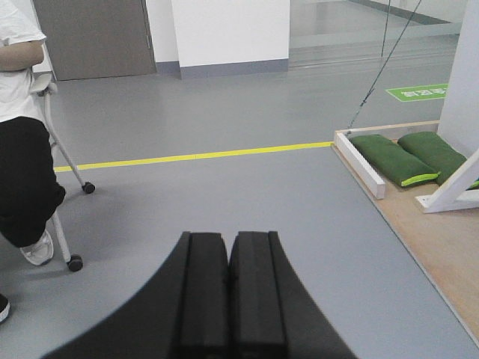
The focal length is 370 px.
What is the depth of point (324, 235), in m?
1.437
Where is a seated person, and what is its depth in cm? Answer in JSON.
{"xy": [22, 150], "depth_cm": 108.6}
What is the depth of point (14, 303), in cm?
125.3
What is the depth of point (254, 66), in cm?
330.2
